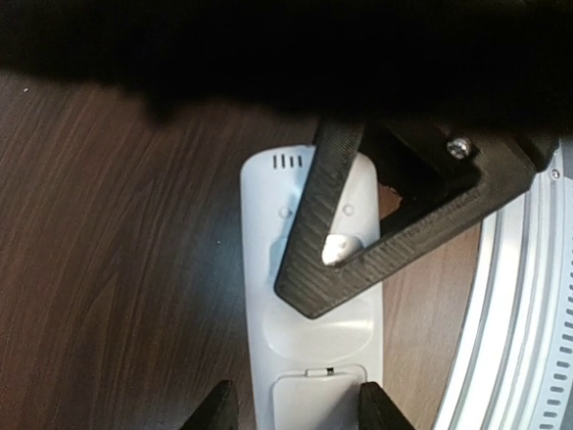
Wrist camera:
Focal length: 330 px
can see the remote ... Yes.
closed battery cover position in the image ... <310, 412>
